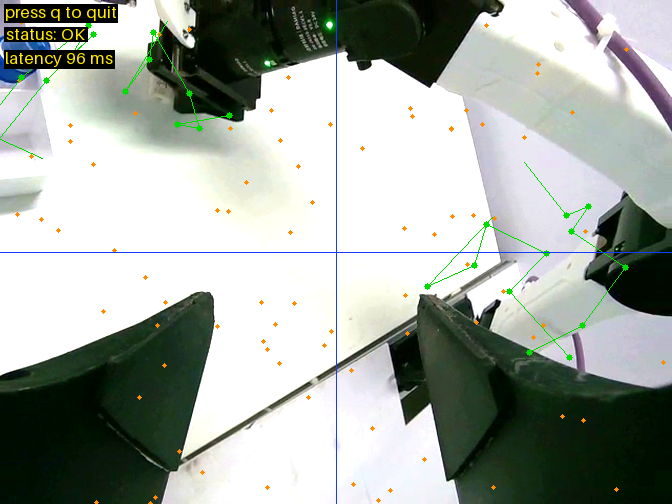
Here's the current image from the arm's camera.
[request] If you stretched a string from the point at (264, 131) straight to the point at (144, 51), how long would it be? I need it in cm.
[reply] 14.0 cm
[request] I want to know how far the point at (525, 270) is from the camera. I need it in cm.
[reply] 79.3 cm
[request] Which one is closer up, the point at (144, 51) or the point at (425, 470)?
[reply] the point at (144, 51)
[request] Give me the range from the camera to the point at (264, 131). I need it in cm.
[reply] 46.7 cm
